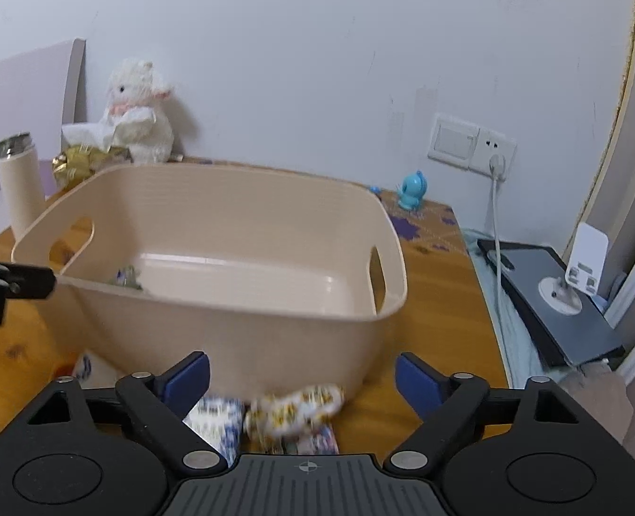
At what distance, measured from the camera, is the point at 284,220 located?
37.8 centimetres

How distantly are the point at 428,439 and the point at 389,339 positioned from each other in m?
0.294

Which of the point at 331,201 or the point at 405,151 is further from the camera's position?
the point at 405,151

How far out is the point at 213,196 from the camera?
1.196ft

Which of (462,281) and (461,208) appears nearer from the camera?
(462,281)

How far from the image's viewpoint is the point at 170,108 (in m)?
0.655

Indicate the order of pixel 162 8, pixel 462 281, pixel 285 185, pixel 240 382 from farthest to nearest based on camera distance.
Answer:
pixel 162 8 > pixel 462 281 > pixel 285 185 > pixel 240 382

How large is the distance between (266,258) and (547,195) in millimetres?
616

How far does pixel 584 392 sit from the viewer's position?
1.242ft

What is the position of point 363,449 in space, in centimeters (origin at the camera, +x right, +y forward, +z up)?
(3.7, 24.2, -14.8)

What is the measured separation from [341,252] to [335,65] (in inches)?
15.68

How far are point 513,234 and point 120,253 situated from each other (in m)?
0.747

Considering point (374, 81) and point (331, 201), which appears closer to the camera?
point (331, 201)

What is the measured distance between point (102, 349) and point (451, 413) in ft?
0.786

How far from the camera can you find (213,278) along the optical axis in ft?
1.247

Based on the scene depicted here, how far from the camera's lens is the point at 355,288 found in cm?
35.5

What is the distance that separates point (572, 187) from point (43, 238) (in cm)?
88.7

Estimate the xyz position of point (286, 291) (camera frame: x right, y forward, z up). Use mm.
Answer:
(-33, 379, -37)

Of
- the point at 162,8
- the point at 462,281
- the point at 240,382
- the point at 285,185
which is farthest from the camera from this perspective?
the point at 162,8

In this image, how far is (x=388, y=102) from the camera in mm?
600

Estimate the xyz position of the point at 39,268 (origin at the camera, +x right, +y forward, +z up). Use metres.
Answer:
(-0.154, 0.151, -0.004)

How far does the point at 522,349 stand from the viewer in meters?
0.463

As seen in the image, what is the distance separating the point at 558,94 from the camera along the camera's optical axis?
1.697 feet
